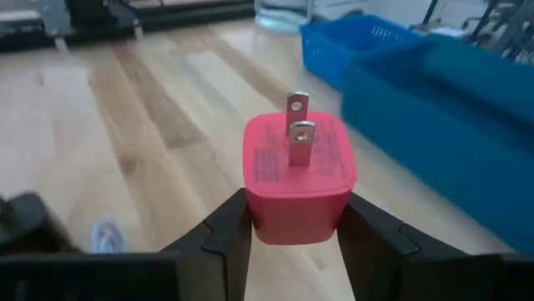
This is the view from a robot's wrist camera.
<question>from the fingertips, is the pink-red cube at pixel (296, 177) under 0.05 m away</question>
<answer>yes</answer>
